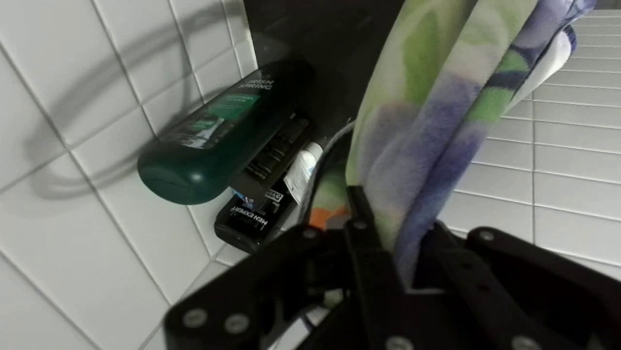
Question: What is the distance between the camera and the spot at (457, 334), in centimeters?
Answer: 8.2

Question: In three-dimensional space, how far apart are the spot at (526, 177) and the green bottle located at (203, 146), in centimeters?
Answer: 43.6

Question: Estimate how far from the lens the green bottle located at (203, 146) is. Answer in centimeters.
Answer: 29.3

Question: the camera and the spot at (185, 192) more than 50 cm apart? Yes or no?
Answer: no

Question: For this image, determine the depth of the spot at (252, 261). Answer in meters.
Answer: 0.105

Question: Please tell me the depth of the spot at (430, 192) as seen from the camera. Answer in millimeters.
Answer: 127

